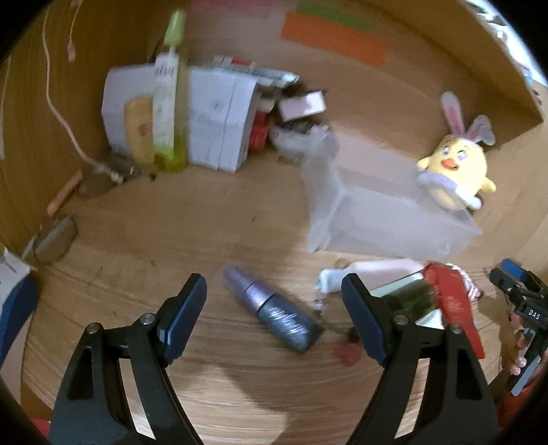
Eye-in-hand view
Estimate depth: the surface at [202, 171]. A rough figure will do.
0.28 m.
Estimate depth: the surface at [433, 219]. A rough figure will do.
0.18 m.
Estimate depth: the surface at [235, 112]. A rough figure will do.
0.23 m.
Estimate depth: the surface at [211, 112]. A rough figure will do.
0.23 m.
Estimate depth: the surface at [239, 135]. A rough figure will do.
0.25 m.
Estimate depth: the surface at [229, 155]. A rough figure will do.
0.27 m.
